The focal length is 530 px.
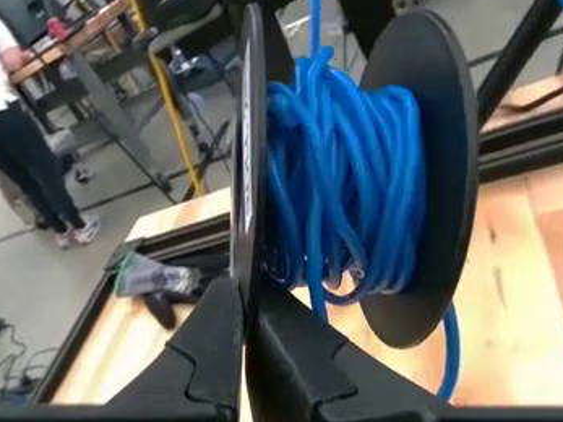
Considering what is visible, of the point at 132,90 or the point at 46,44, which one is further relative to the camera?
the point at 132,90

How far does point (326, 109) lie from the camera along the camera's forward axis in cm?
11.3

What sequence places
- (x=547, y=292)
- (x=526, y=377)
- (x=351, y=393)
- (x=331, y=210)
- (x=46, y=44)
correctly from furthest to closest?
1. (x=46, y=44)
2. (x=547, y=292)
3. (x=526, y=377)
4. (x=331, y=210)
5. (x=351, y=393)

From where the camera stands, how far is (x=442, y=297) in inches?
4.34

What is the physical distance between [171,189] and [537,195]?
2.471m

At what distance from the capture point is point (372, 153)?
0.370ft

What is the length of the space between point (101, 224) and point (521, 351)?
9.160ft

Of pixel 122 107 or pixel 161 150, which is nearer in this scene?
pixel 122 107

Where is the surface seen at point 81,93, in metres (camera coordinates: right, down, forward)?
(-1.243, -0.735, 3.123)

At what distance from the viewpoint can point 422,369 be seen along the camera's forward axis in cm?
46.7

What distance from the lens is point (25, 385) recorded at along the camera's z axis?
2.004 metres

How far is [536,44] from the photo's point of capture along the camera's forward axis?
0.526 metres

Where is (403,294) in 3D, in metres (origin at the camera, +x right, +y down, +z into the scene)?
(0.026, 0.019, 0.123)

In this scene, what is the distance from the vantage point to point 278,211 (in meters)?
0.109

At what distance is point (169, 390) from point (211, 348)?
0.013m

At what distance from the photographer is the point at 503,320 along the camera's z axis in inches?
18.60

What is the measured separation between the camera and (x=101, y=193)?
3333 millimetres

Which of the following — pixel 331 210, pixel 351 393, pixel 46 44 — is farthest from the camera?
pixel 46 44

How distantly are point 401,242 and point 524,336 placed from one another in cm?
38.6

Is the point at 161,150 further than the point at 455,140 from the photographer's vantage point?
Yes

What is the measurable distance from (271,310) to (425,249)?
0.143 ft

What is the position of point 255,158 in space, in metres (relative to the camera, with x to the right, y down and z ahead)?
(-0.005, -0.009, 0.093)
